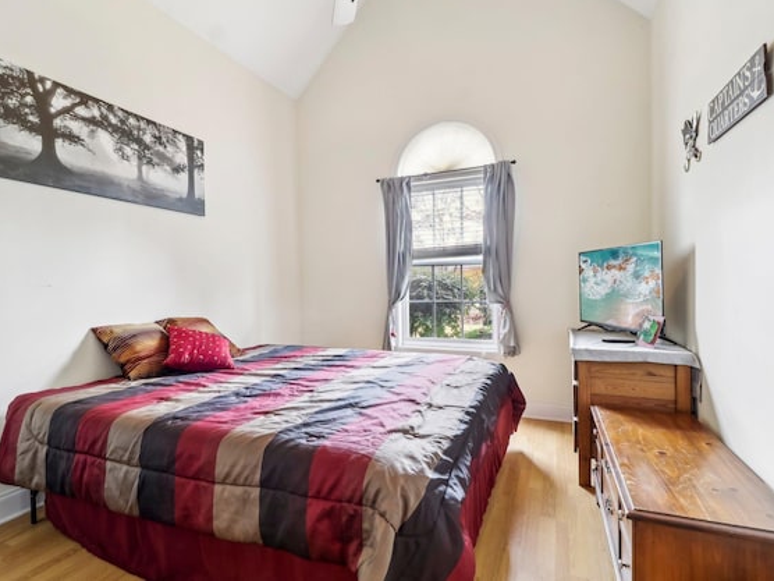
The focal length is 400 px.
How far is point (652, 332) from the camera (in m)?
2.12
